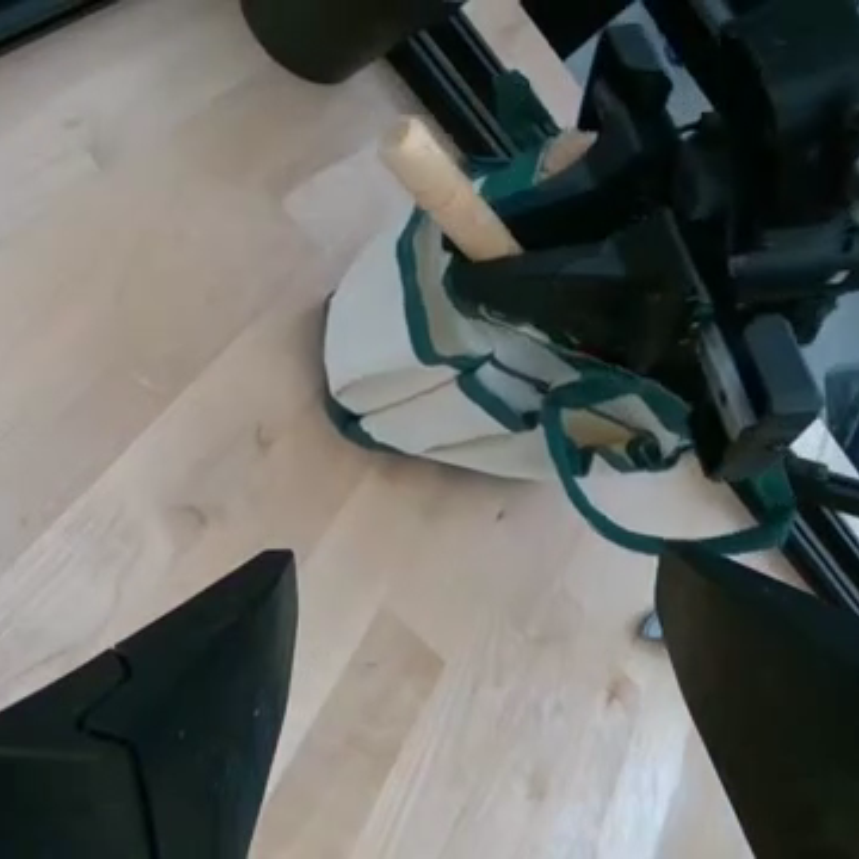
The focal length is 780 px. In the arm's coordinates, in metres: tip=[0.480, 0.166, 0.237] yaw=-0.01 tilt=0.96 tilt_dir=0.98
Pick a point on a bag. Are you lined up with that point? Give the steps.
Bag: pixel (456, 392)
Going straight down, the gripper lands at: (42, 693)
Gap right in the picture: about 0.131 m
Gap up in the picture: about 0.127 m
Picture right, in the arm's axes = (cos(yaw), sin(yaw)) = (cos(-0.01), sin(-0.01)) = (1.000, -0.010)
Picture up, in the arm's axes = (-sin(yaw), cos(yaw)) = (0.010, 1.000)
Move = gap right * picture right + gap up * picture up = 0.131 * (1.000, -0.010) + 0.127 * (0.010, 1.000) = (0.132, 0.126) m
Goal = tip + move = (0.480, 0.166) + (0.132, 0.126) = (0.612, 0.292) m
Length of the move = sqrt(0.132^2 + 0.126^2) = 0.182 m
Lined up (within 0.02 m)? 0.182 >= 0.02, so no
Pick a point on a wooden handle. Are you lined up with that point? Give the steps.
Wooden handle: pixel (413, 156)
Going straight down, the gripper lands at: (42, 693)
Gap right in the picture: about 0.035 m
Gap up in the picture: about 0.137 m
Picture right, in the arm's axes = (cos(yaw), sin(yaw)) = (cos(-0.01), sin(-0.01)) = (1.000, -0.010)
Picture up, in the arm's axes = (-sin(yaw), cos(yaw)) = (0.010, 1.000)
Move = gap right * picture right + gap up * picture up = 0.035 * (1.000, -0.010) + 0.137 * (0.010, 1.000) = (0.036, 0.137) m
Goal = tip + move = (0.480, 0.166) + (0.036, 0.137) = (0.516, 0.303) m
Length of the move = sqrt(0.036^2 + 0.137^2) = 0.142 m
Lined up (within 0.02 m)? 0.142 >= 0.02, so no
